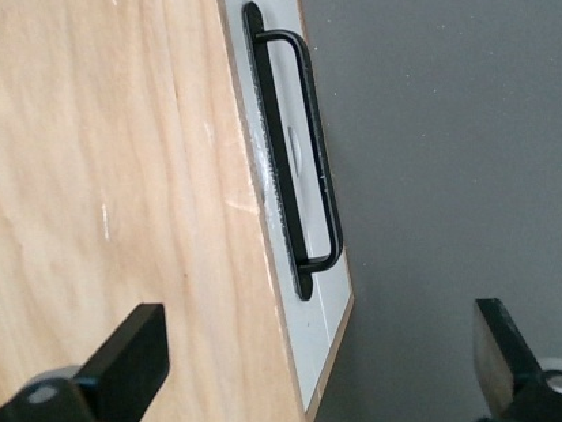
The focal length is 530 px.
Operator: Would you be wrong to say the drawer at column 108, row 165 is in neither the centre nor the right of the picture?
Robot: No
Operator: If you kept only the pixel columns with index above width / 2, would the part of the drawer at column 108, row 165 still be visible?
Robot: No
